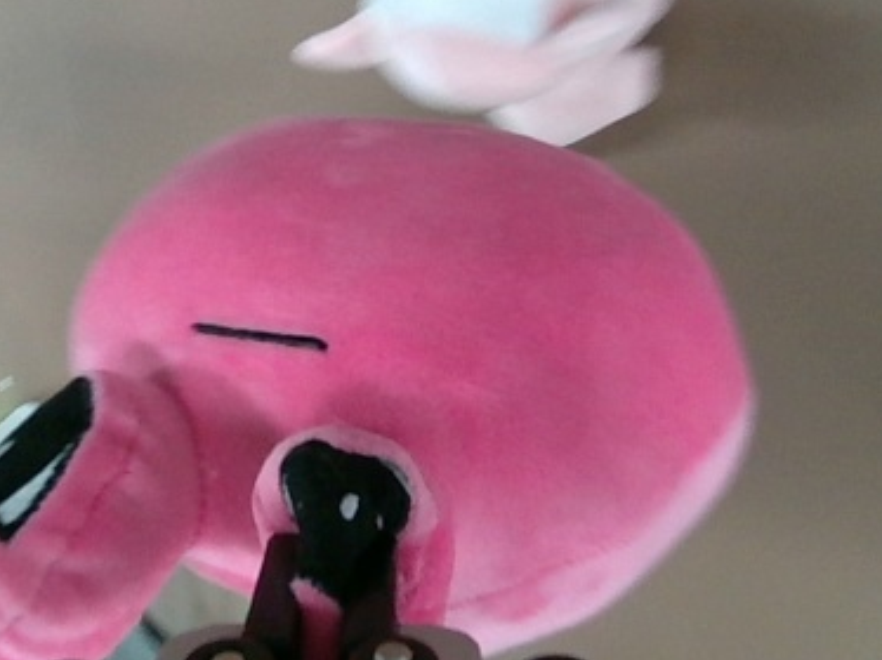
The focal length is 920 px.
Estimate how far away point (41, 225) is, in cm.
92.9
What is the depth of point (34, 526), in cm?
15.9
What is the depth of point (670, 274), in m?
0.194
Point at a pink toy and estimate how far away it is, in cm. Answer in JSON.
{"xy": [458, 305], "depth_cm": 18.1}
